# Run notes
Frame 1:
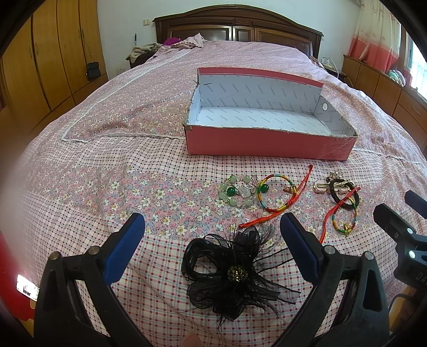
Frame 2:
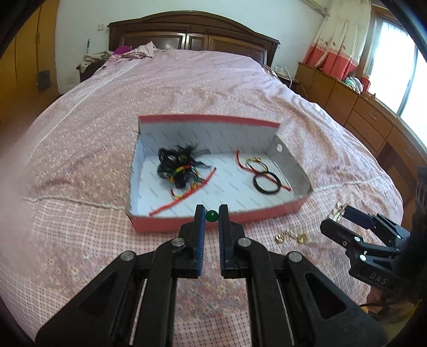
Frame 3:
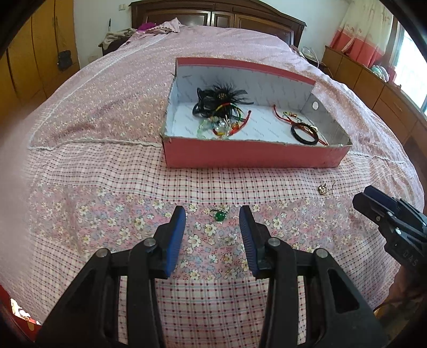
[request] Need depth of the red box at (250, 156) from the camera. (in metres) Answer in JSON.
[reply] {"value_m": 0.177}
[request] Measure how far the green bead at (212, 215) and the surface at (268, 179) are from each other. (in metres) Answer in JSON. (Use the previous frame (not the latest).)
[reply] {"value_m": 0.210}
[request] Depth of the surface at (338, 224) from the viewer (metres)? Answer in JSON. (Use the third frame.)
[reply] {"value_m": 0.154}
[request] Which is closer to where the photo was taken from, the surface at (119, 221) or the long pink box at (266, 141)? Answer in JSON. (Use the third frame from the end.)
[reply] {"value": "surface at (119, 221)"}
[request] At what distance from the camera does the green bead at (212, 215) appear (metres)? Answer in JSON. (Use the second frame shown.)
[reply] {"value_m": 0.124}
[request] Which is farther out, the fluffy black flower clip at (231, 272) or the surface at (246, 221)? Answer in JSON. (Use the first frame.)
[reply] {"value": "surface at (246, 221)"}
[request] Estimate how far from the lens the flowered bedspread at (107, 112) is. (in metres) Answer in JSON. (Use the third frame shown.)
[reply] {"value_m": 0.242}
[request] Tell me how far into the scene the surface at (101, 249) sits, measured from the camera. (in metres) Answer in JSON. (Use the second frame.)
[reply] {"value_m": 0.161}
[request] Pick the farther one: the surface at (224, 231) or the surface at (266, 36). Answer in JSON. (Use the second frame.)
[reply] {"value": "surface at (266, 36)"}
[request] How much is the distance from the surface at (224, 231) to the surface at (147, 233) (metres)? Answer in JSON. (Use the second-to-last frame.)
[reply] {"value_m": 0.154}
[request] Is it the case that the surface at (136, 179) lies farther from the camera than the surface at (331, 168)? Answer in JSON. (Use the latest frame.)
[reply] {"value": false}
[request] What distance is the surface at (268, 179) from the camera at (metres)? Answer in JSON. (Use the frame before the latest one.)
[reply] {"value_m": 0.302}
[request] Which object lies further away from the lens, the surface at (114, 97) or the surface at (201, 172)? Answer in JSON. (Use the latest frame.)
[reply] {"value": "surface at (114, 97)"}
